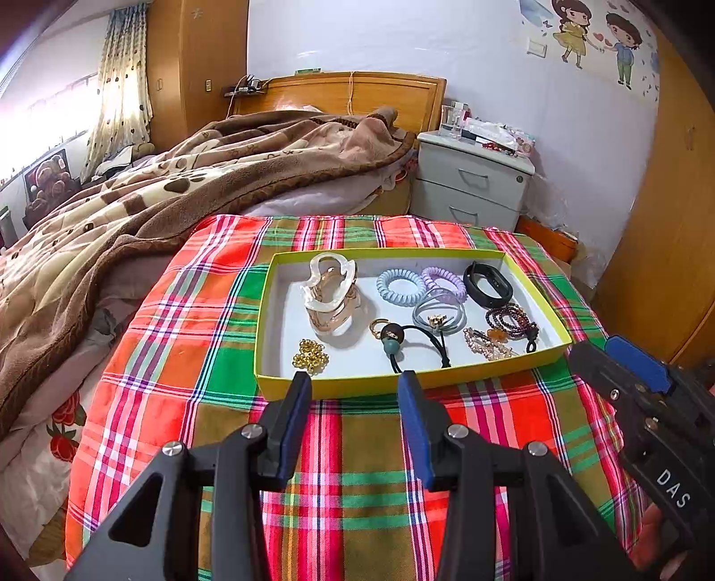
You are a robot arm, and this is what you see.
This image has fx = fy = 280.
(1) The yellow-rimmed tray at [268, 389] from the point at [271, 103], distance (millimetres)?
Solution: 1868 millimetres.
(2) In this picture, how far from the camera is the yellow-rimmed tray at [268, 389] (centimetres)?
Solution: 17.7 centimetres.
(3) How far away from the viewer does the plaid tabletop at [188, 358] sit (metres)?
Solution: 0.210 metres.
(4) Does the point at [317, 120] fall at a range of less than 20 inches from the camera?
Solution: No.
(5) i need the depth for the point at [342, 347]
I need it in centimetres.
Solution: 23.0 centimetres.
